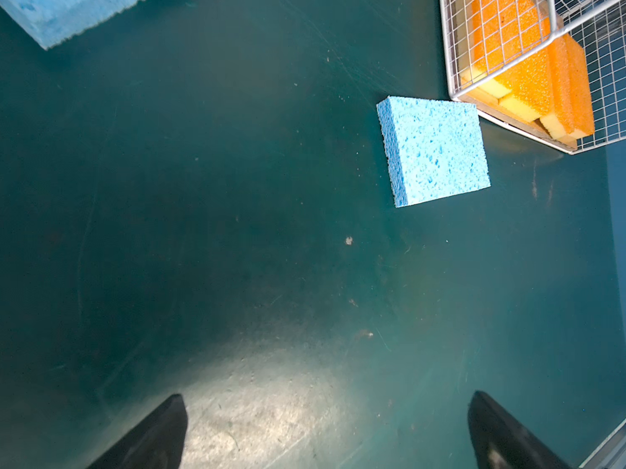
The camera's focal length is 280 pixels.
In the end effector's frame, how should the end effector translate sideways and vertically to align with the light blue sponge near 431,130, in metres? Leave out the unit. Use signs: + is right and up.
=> 0.086, 0.060
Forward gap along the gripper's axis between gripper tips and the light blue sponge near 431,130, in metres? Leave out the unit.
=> 0.174
